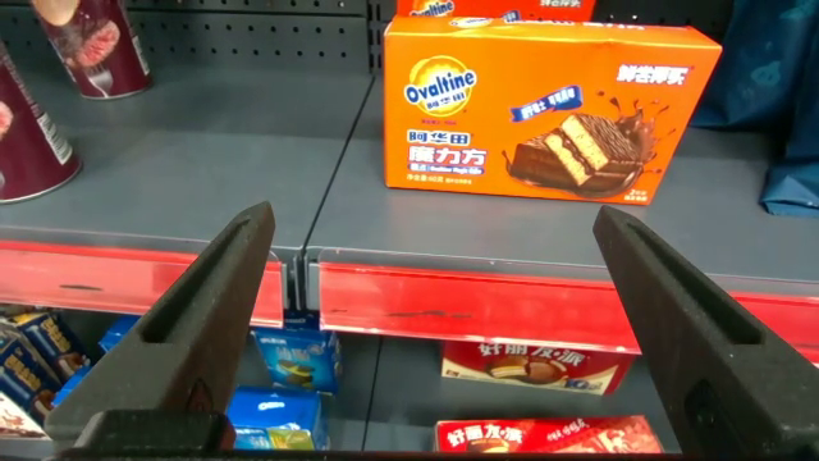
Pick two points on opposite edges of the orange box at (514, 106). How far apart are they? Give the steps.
Physical span ≈ 17.4 cm
Endpoints: (385, 98), (689, 118)
Span in the image = sqrt((689 - 385)^2 + (118 - 98)^2) = 305 px
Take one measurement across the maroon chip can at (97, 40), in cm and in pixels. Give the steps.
Physical span ≈ 6.9 cm
Endpoints: (60, 58), (129, 25)
Span in the image = sqrt((129 - 60)^2 + (58 - 25)^2) = 76 px
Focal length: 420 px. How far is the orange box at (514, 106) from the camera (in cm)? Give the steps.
Distance = focal length * physical span / span in the image = 420 * 17.4 / 305 = 24.0 cm
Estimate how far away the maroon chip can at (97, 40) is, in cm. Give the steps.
Distance = focal length * physical span / span in the image = 420 * 6.9 / 76 = 38.1 cm
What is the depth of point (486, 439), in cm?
47.6
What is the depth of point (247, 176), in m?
0.300
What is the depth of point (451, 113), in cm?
25.0
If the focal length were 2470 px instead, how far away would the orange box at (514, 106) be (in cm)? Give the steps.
Distance = focal length * physical span / span in the image = 2470 * 17.4 / 305 = 140.9 cm
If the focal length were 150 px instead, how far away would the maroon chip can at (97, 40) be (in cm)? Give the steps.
Distance = focal length * physical span / span in the image = 150 * 6.9 / 76 = 13.6 cm
